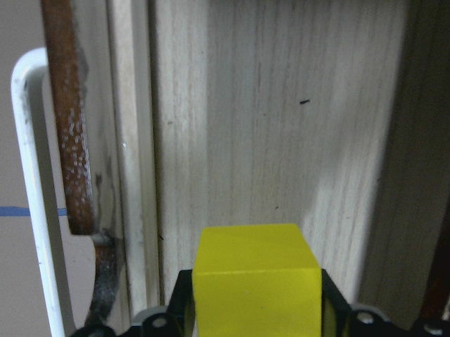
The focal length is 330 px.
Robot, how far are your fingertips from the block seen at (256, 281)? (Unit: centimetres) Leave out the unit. 3.8
